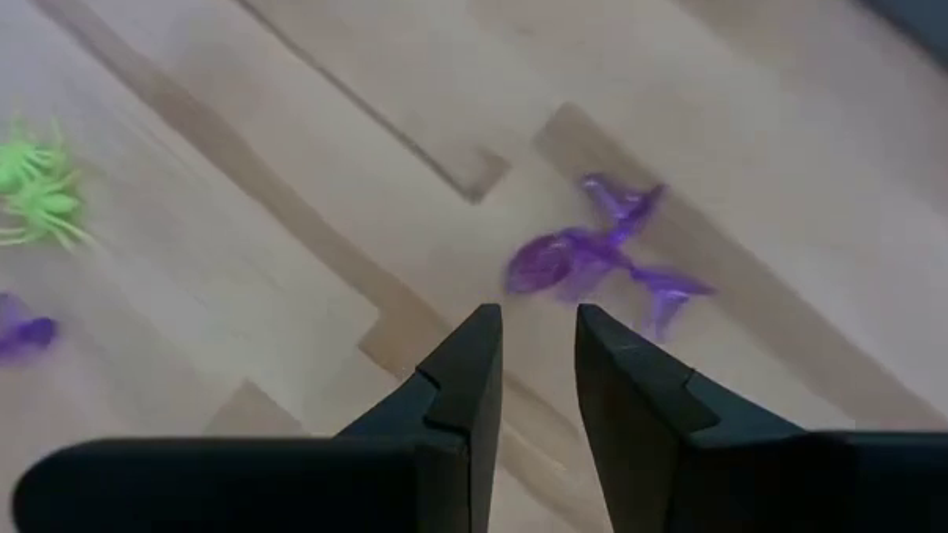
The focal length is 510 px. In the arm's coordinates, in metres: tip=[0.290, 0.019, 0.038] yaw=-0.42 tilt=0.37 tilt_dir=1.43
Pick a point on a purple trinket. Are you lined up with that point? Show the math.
Purple trinket: at (606, 261)
Where the gripper would land: (550, 307)
Gap right in the image ≈ 0.017 m
Gap up in the image ≈ 0.014 m
Image right, in the arm's axes = (cos(yaw), sin(yaw)) = (cos(-0.42), sin(-0.42)) = (0.913, -0.408)
Image up, in the arm's axes = (-sin(yaw), cos(yaw)) = (0.408, 0.913)
Move = gap right × image right + gap up × image up = 0.017 × (0.913, -0.408) + 0.014 × (0.408, 0.913) = (0.021, 0.006) m
New position = tip + move = (0.290, 0.019) + (0.021, 0.006) = (0.311, 0.025) m
Distance to move = √(0.021² + 0.006²) = 0.022 m
Lined up (within 0.02 m)? 0.022 ≥ 0.02, so no
